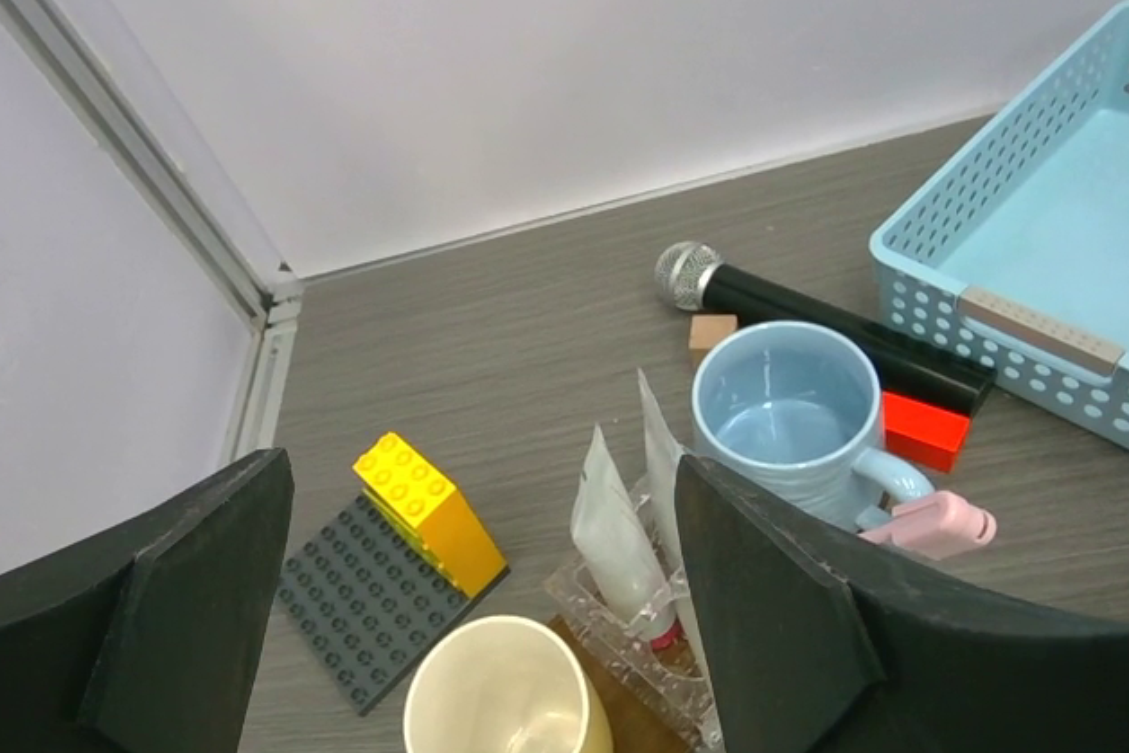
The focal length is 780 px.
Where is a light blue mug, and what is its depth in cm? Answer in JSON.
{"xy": [788, 387], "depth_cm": 44.8}
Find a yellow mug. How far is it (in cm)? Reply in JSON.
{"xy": [507, 728], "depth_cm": 39.6}
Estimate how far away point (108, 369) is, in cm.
59.6
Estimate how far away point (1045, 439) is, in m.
0.446
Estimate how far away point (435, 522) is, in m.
0.425
